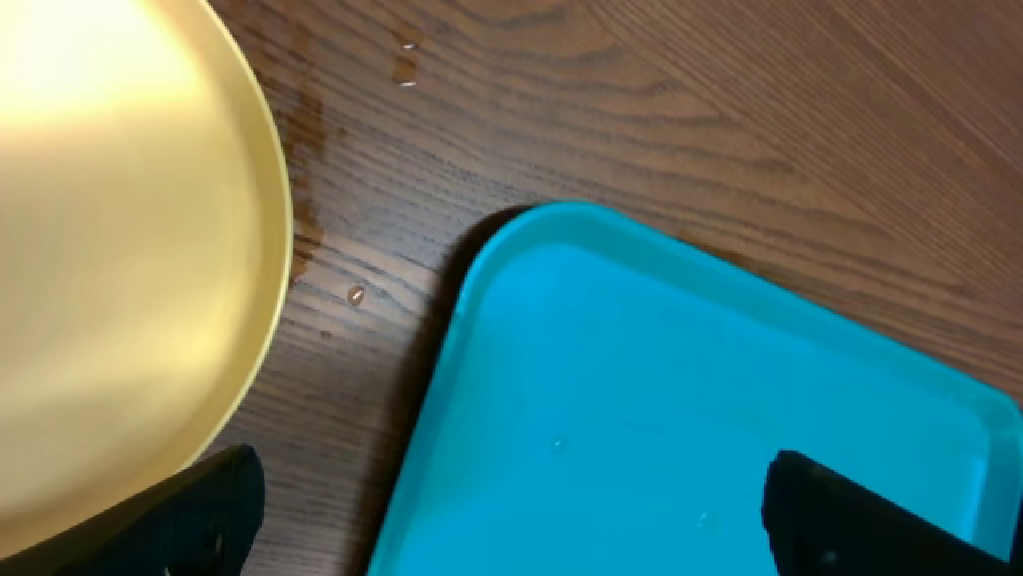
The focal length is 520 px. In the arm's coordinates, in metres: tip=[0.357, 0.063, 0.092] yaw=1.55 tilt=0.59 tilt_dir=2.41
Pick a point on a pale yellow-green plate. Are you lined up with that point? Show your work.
Pale yellow-green plate: at (147, 202)
Going straight down, the gripper lands at: (397, 376)
Error right in the image ≈ -0.076 m
Error up in the image ≈ 0.058 m
Image right, in the arm's axes = (cos(yaw), sin(yaw)) = (cos(1.55), sin(1.55)) = (0.021, 1.000)
Image up, in the arm's axes = (-sin(yaw), cos(yaw)) = (-1.000, 0.021)
Move = error right × image right + error up × image up = -0.076 × (0.021, 1.000) + 0.058 × (-1.000, 0.021) = (-0.060, -0.075) m
Goal = tip + move = (0.357, 0.063) + (-0.060, -0.075) = (0.297, -0.012) m
Length of the move = √((-0.060)² + (-0.075)²) = 0.096 m
Lined up (within 0.02 m)? 0.096 ≥ 0.02, so no
